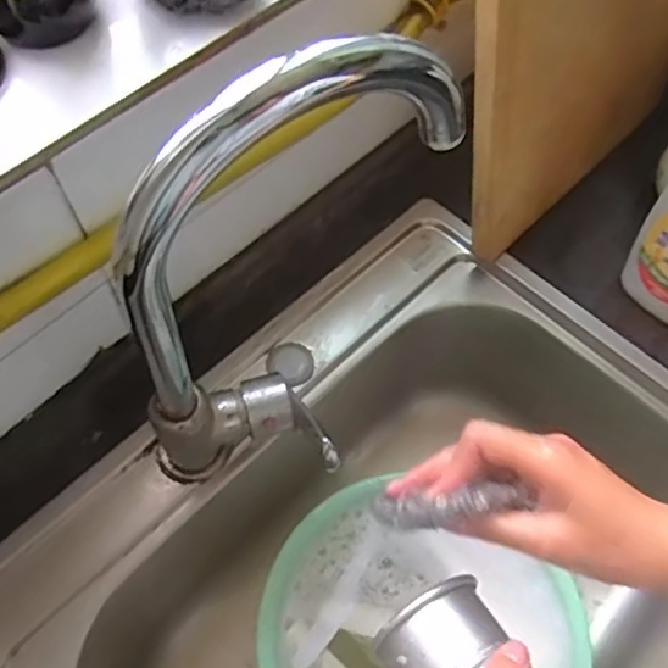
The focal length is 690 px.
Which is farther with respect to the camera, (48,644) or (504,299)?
(504,299)

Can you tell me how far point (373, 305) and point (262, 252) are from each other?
0.355ft

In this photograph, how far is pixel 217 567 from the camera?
2.190 feet

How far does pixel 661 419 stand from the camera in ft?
1.867

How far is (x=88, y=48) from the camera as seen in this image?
0.400 meters

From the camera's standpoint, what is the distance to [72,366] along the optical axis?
51.2 cm

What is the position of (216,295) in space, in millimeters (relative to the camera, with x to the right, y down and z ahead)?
(-96, -31, 564)

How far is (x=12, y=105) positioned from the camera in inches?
14.98

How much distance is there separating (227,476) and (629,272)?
39.2 centimetres

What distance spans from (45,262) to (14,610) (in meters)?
0.253

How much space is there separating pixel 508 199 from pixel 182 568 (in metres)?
0.446

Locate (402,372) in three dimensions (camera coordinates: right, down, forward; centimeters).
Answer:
(7.1, 4.0, 71.0)

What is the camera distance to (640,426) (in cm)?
58.7

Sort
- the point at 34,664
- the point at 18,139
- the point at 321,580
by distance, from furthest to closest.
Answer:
the point at 321,580 → the point at 34,664 → the point at 18,139

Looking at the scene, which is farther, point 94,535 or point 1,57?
point 94,535

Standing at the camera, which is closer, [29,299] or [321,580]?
[29,299]

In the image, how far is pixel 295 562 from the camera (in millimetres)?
589

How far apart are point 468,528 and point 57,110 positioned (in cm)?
32.3

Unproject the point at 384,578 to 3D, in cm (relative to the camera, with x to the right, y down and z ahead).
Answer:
(4.3, 20.6, 58.1)

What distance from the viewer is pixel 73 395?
524mm

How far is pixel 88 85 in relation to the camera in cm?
39.6

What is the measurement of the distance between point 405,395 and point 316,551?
199mm

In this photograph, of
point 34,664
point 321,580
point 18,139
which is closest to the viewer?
point 18,139
